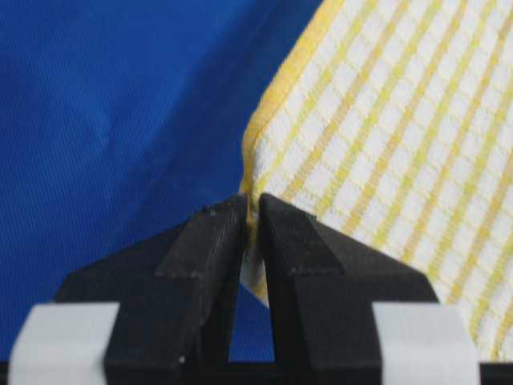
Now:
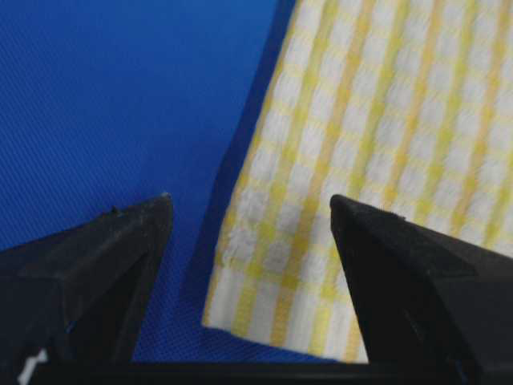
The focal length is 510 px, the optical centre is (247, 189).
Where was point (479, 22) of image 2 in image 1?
out of view
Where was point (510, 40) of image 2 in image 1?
out of view
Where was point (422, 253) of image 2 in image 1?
on the gripper
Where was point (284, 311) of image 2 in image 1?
out of view
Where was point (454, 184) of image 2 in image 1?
out of view
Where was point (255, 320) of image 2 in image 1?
out of view
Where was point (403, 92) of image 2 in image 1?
out of view
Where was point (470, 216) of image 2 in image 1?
out of view
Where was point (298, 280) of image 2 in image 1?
out of view
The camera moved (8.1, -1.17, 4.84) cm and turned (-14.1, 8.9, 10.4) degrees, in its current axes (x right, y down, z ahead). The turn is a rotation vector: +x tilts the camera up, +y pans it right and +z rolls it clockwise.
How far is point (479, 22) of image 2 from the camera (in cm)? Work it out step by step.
Same point in image 1: out of view, so can't triangulate
Estimated depth ≈ 18.9 cm
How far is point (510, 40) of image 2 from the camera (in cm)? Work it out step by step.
Same point in image 1: out of view, so can't triangulate
Estimated depth ≈ 18.9 cm
